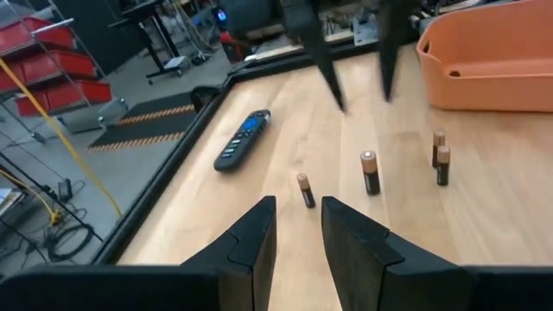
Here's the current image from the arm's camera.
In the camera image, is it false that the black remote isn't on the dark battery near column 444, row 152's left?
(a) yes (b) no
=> a
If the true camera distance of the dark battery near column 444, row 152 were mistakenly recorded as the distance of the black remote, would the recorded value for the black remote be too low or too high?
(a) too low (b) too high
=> a
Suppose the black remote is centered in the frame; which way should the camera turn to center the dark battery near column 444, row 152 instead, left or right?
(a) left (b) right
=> b
